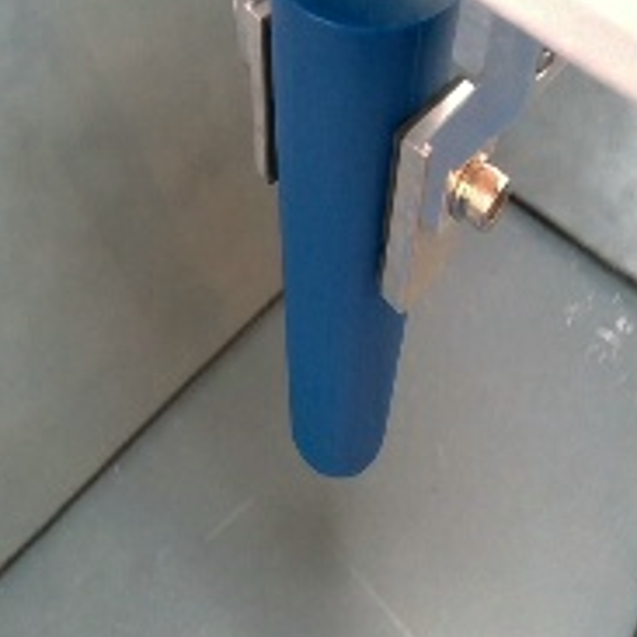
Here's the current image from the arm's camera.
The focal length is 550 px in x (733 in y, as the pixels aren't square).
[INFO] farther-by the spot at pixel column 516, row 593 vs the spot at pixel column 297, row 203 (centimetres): 13.5
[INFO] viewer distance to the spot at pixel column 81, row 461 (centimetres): 29.7
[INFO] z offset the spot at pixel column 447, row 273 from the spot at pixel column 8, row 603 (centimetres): 11.5
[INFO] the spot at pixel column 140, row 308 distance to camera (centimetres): 31.6
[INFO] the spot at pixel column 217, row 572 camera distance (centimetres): 28.3
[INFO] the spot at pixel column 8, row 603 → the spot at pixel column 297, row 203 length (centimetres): 23.9
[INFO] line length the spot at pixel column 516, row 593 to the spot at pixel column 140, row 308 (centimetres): 23.6
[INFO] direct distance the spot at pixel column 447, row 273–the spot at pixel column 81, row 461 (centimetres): 25.4
